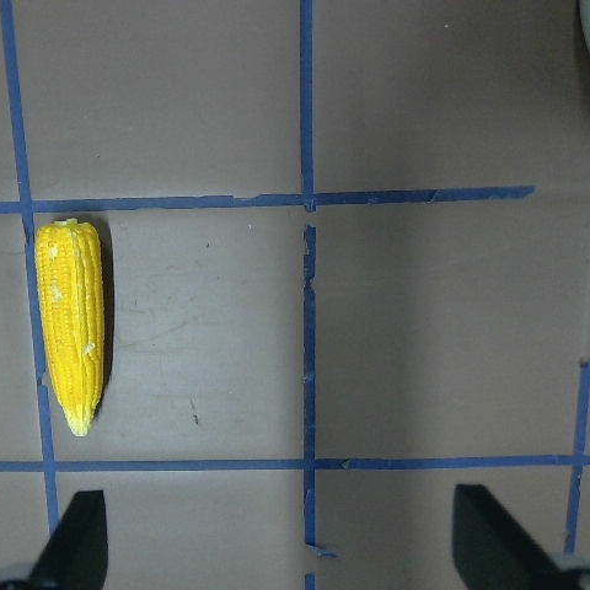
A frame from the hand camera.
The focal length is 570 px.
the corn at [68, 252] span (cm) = 18.5
